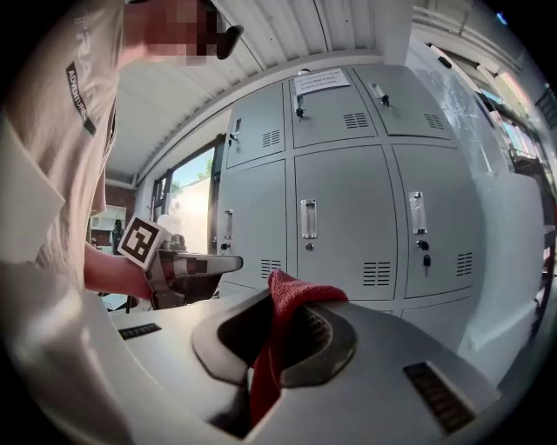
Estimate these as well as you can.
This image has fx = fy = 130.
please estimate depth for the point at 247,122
49.0 cm.
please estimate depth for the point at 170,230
115.1 cm.
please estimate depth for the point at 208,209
150.5 cm.
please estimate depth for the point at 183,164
212.9 cm.
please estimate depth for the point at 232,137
48.1 cm.
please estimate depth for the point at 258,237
41.4 cm.
